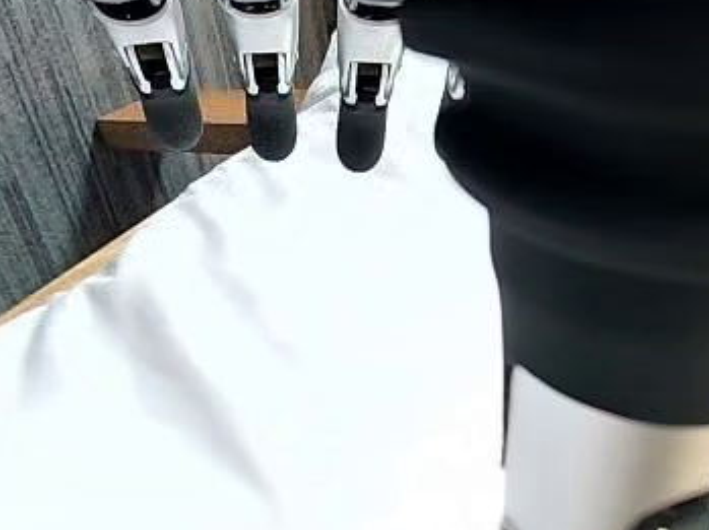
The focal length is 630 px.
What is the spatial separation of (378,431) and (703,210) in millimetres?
252

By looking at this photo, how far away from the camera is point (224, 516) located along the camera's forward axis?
24.3 cm

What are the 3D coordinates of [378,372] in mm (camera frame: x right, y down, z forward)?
(12, 53, 312)

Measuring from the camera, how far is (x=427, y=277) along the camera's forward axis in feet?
1.238

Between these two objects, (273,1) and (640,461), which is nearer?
(640,461)

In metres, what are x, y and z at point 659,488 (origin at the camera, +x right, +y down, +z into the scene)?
(0.030, 0.022, 0.063)

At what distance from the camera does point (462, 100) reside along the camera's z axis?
6.5 cm

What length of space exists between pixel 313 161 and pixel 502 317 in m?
0.408

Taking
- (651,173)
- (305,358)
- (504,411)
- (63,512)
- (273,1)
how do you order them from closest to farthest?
(651,173) < (504,411) < (273,1) < (63,512) < (305,358)

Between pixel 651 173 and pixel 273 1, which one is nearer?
pixel 651 173

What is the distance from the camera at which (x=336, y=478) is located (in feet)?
0.868

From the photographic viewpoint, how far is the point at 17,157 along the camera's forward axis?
0.659 metres

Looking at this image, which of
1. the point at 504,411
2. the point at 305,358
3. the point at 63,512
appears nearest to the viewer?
the point at 504,411

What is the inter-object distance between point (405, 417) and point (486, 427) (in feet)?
0.135

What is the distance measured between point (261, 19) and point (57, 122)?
0.626 metres

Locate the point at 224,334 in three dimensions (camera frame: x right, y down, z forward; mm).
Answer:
(-65, 35, 317)

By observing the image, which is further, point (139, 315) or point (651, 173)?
point (139, 315)

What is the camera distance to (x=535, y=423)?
67 mm

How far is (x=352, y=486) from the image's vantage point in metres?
0.263

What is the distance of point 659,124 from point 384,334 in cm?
29.2

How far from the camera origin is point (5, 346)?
31.9 centimetres

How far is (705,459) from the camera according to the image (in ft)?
0.204
